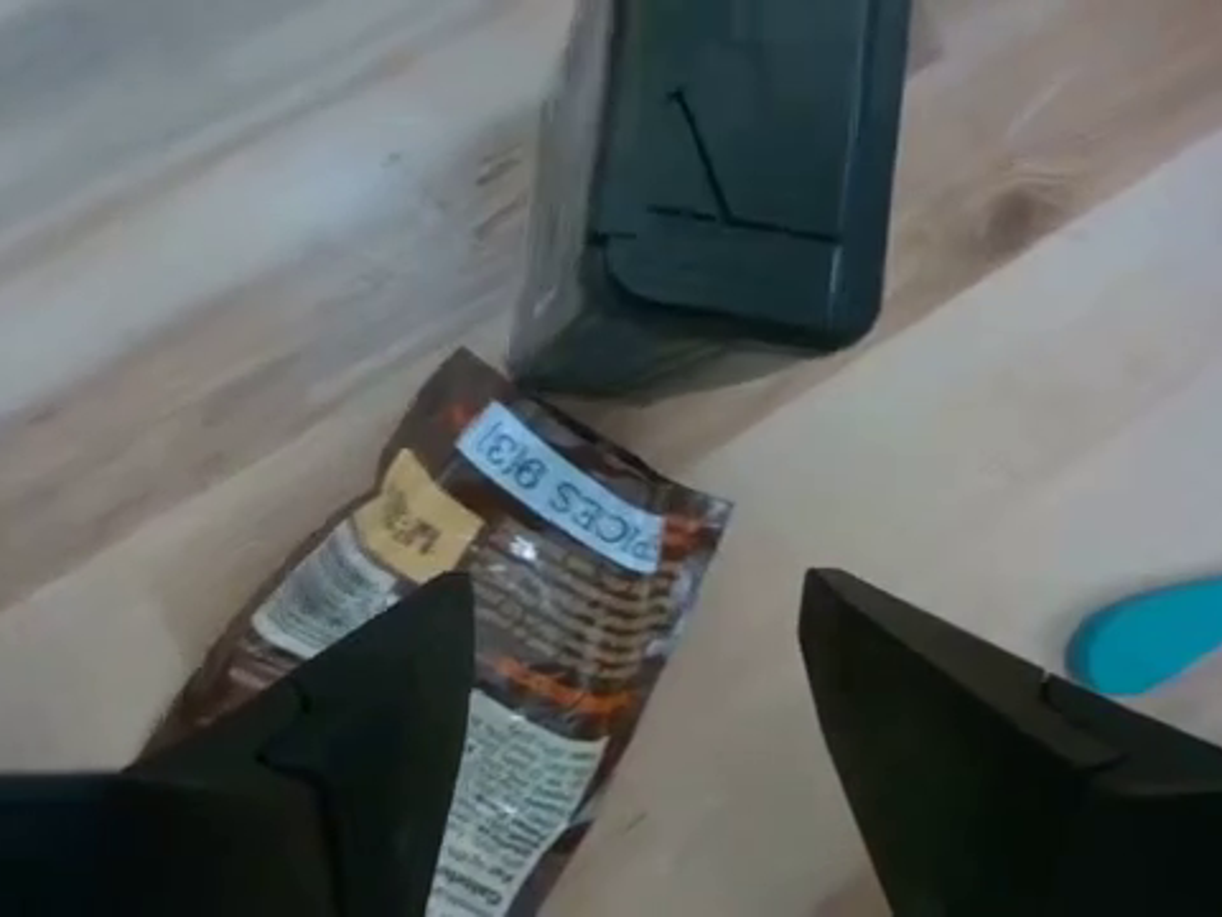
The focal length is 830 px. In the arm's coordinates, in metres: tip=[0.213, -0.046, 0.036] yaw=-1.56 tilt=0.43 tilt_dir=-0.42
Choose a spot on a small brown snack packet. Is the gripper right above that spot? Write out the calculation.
Small brown snack packet: pixel (566, 592)
Where the gripper would land: (617, 594)
Error right in the image ≈ -0.008 m
Error up in the image ≈ 0.000 m
Image right, in the arm's axes = (cos(yaw), sin(yaw)) = (cos(-1.56), sin(-1.56)) = (0.011, -1.000)
Image up, in the arm's axes = (-sin(yaw), cos(yaw)) = (1.000, 0.011)
Move = error right × image right + error up × image up = -0.008 × (0.011, -1.000) + 0.000 × (1.000, 0.011) = (0.000, 0.008) m
Target = tip + move = (0.213, -0.046) + (0.000, 0.008) = (0.213, -0.038) m
Distance to move = √(0.000² + 0.008²) = 0.008 m
Lined up (within 0.02 m)? 0.008 < 0.02, so yes
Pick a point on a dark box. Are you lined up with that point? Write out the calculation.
Dark box: pixel (711, 166)
Where the gripper would land: (617, 594)
Error right in the image ≈ -0.005 m (measured parallel to the ground, though from here the point appears right of the landing spot)
Error up in the image ≈ 0.045 m
Image right, in the arm's axes = (cos(yaw), sin(yaw)) = (cos(-1.56), sin(-1.56)) = (0.011, -1.000)
Image up, in the arm's axes = (-sin(yaw), cos(yaw)) = (1.000, 0.011)
Move = error right × image right + error up × image up = -0.005 × (0.011, -1.000) + 0.045 × (1.000, 0.011) = (0.045, 0.005) m
Target = tip + move = (0.213, -0.046) + (0.045, 0.005) = (0.258, -0.041) m
Distance to move = √(0.045² + 0.005²) = 0.045 m
Lined up (within 0.02 m)? 0.045 ≥ 0.02, so no
